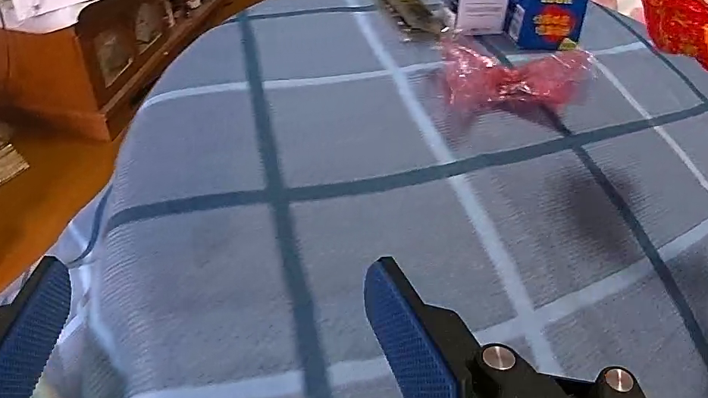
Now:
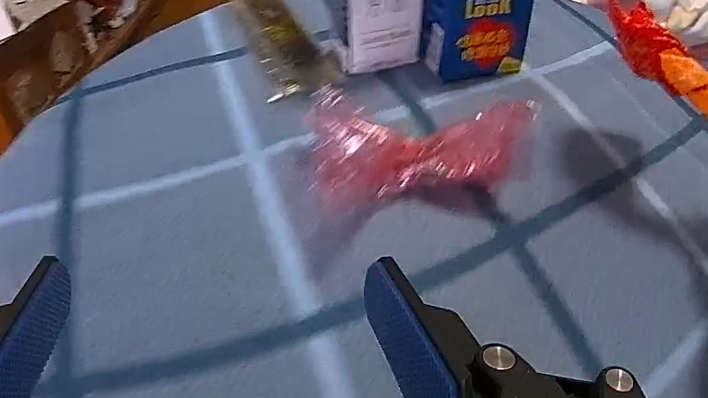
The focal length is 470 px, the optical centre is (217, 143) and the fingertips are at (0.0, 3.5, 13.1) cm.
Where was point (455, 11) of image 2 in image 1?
out of view
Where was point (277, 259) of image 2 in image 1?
[421, 132]
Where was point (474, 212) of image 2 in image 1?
[546, 124]
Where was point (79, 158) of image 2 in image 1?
[258, 59]
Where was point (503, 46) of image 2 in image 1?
[565, 29]
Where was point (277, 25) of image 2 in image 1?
out of view
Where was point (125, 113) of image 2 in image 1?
[286, 35]
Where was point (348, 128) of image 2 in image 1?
[465, 55]
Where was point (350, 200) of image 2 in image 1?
[467, 102]
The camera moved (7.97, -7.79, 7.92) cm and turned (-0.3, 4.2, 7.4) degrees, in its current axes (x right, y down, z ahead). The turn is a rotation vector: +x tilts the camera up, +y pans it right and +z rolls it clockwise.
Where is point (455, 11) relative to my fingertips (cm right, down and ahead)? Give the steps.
Match in image 1: out of view, so can't triangulate
Estimated depth ≈ 25.5 cm
Right of the camera ≈ 14.7 cm
Down from the camera ≈ -8.1 cm
Offset = (right, down, depth) - fingertips = (14.7, -8.1, 25.5) - (0.0, 3.5, 13.1) = (14.7, -11.6, 12.4) cm
Between the fingers? no
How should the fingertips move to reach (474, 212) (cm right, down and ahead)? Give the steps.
Match in image 1: (546, 124)
Lens distortion: too large to triangulate
Estimated depth ≈ 20.6 cm
Right of the camera ≈ 12.7 cm
Down from the camera ≈ 3.4 cm
Offset = (right, down, depth) - fingertips = (12.7, 3.4, 20.6) - (0.0, 3.5, 13.1) = (12.7, -0.1, 7.5) cm
Between the fingers? no
